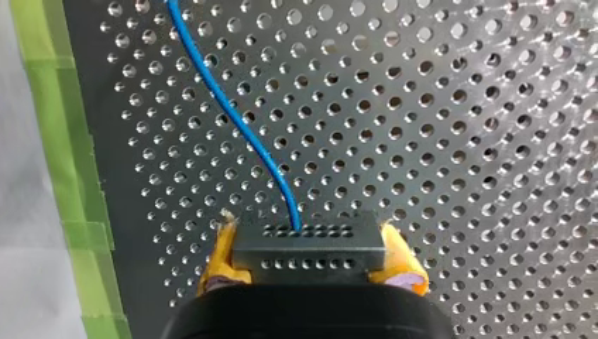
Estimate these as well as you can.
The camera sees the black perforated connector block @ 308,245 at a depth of 127 mm.
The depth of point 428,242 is 314 mm.
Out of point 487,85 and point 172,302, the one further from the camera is point 172,302.
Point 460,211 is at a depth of 305 mm.
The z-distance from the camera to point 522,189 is 290 mm.
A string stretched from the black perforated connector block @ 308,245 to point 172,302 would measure 275 mm.
